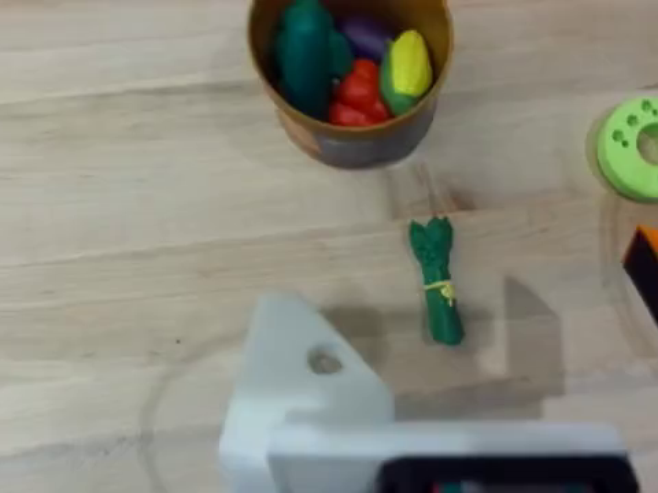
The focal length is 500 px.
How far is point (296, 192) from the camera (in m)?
0.443
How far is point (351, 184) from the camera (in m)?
0.448
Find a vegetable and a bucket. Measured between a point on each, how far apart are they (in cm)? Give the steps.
Vegetable: at (435, 280), depth ≈ 40.4 cm
Bucket: at (350, 69), depth ≈ 39.6 cm
Gap across the image ≈ 18.1 cm
Depth gap = 40.4 − 39.6 = 0.8 cm
Distance = √(gap across the image² + depth gap²) = √(18.1² + 0.8²) = 18.1 cm
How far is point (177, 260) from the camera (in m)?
0.417
